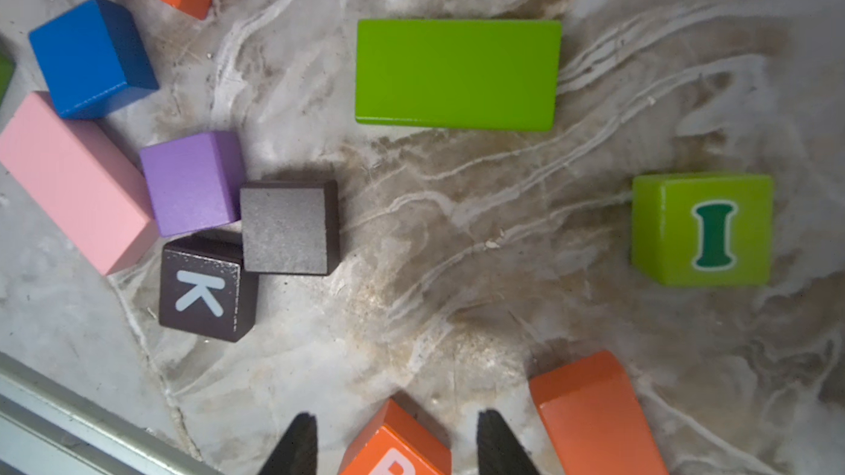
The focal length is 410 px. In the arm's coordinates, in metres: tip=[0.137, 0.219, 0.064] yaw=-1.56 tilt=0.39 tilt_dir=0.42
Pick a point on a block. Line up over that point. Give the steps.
Block: pixel (444, 73)
Where the gripper would land: (425, 337)
Error right in the image: about 0.007 m
Error up in the image: about 0.083 m
Image right, in the arm's axes = (cos(yaw), sin(yaw)) = (cos(-1.56), sin(-1.56)) = (0.011, -1.000)
Image up, in the arm's axes = (-sin(yaw), cos(yaw)) = (1.000, 0.011)
Move = error right * image right + error up * image up = 0.007 * (0.011, -1.000) + 0.083 * (1.000, 0.011) = (0.083, -0.006) m
New position = tip + move = (0.137, 0.219) + (0.083, -0.006) = (0.220, 0.213) m
Distance to move = sqrt(0.083^2 + (-0.006)^2) = 0.083 m
Lined up before the move (within 0.02 m)? 0.083 >= 0.02, so no
